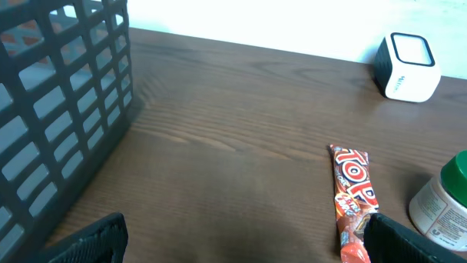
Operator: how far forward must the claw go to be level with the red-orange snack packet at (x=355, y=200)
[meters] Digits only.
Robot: 0.14
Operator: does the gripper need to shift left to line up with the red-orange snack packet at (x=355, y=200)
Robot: no
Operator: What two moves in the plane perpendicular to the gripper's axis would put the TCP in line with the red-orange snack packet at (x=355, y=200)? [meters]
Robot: right by 0.12, down by 0.11
